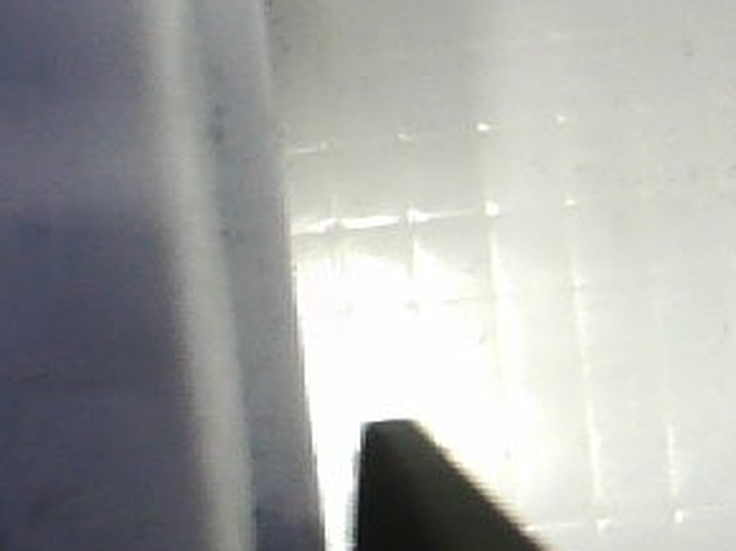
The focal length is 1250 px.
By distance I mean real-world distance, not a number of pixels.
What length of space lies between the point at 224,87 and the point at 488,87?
20.9cm

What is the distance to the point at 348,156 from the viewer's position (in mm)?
288

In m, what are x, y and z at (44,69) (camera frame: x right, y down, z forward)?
(-0.021, -0.014, 0.080)

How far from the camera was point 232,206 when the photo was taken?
8.7cm

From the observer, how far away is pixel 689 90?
0.29 metres

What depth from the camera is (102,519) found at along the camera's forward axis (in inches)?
3.28

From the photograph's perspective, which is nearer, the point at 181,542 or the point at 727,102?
the point at 181,542

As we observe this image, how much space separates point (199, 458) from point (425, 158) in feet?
0.69

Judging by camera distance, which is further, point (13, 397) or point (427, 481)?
point (427, 481)

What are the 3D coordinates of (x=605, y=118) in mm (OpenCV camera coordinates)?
(53, -36, 294)

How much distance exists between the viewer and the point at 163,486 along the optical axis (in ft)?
0.28

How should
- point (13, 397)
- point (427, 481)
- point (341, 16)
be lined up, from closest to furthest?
point (13, 397)
point (427, 481)
point (341, 16)

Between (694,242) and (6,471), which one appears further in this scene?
(694,242)

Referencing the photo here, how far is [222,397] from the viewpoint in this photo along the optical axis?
8.5cm

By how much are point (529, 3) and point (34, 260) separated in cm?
22.4

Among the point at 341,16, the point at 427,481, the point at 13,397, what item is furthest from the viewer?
the point at 341,16

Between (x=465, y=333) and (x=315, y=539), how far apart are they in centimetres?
20.5

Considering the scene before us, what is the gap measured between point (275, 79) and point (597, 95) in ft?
0.24

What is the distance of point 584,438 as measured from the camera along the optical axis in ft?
0.95

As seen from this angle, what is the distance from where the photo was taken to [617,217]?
0.30m

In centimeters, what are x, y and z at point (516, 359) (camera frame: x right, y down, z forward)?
(3.3, 1.9, 29.6)

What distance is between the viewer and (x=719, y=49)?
0.29 m
